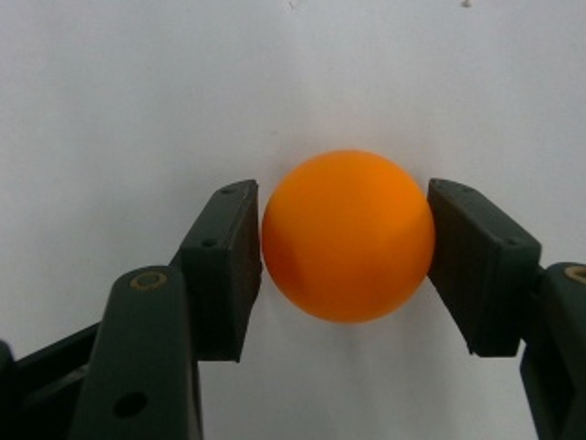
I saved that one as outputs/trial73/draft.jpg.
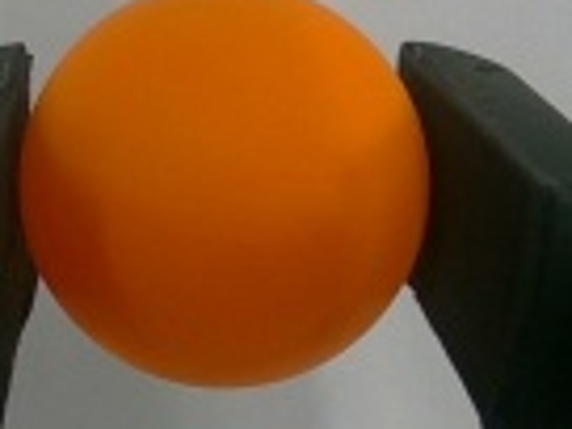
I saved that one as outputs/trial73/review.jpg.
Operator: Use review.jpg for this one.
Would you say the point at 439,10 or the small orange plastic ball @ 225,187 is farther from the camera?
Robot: the point at 439,10
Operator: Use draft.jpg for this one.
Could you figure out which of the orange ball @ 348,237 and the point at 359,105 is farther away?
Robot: the point at 359,105
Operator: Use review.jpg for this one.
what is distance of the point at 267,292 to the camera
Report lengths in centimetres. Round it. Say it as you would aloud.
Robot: nine centimetres
